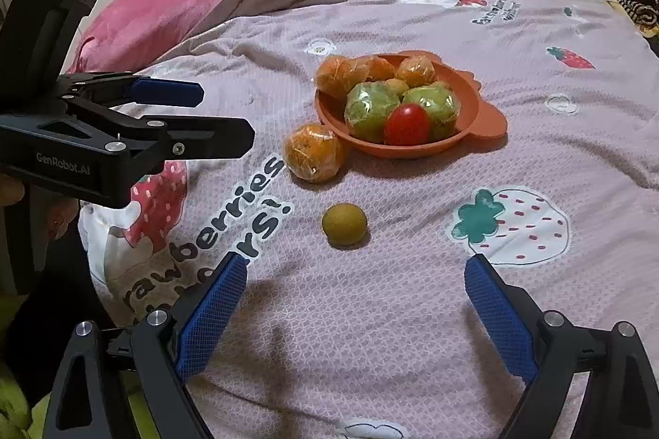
Edge to edge, the red tomato spans 0.030 m.
In this image, the depth of the yellow-green fruit at column 343, row 222 is roughly 0.168 m.
The photo places the orange plate at a depth of 0.195 m.
From the lens, the pink quilt at column 155, row 15 is about 0.362 m away.
